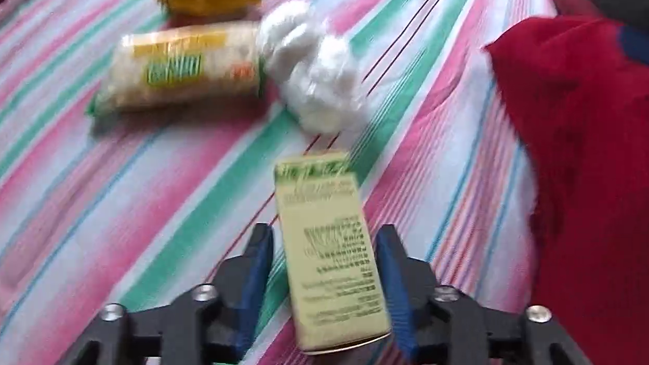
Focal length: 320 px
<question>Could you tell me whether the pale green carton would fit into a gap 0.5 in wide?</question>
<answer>no</answer>
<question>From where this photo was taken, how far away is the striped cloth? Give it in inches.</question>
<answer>Roughly 5.1 in from the viewpoint.</answer>
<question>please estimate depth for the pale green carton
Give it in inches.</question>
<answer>Looks like 4.2 in.</answer>
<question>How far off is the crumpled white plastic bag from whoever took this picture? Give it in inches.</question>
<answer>Looks like 6.0 in.</answer>
